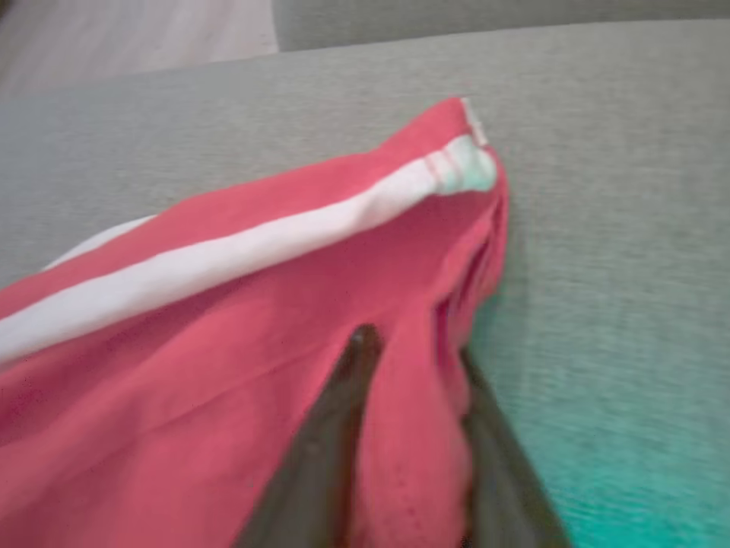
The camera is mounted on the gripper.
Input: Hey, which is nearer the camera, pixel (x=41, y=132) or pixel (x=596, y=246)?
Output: Pixel (x=596, y=246)
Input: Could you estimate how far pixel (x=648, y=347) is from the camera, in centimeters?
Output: 7.5 cm
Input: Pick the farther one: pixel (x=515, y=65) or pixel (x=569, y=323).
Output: Pixel (x=515, y=65)
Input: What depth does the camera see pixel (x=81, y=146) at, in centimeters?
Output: 22.3 cm
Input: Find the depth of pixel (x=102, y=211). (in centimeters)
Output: 18.3 cm
